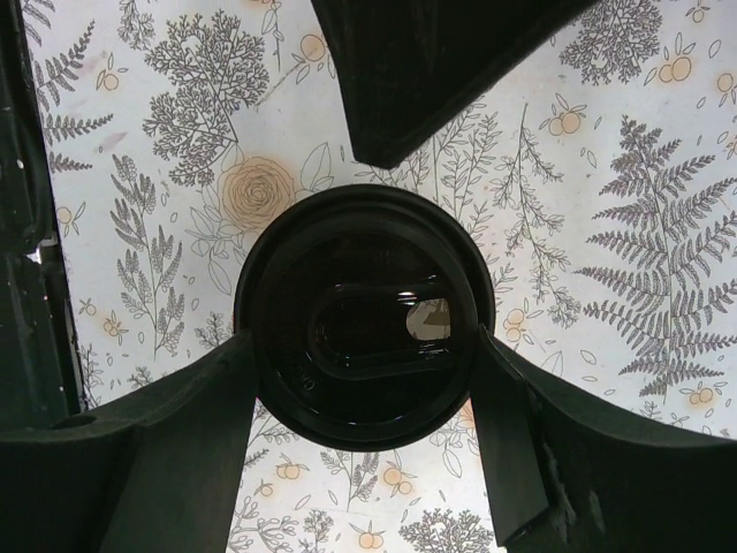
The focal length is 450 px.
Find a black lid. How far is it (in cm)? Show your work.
Position in the image: (336, 275)
Edge pixels: (317, 442), (404, 192)
Span in the image = sqrt((404 - 317)^2 + (442 - 192)^2) = 265 px
Actual span ≈ 8.4 cm
Depth = focal length * actual span / span in the image = 450 * 8.4 / 265 = 14.3 cm
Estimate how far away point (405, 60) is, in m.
0.10
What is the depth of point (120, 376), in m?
0.26
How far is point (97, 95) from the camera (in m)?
0.23
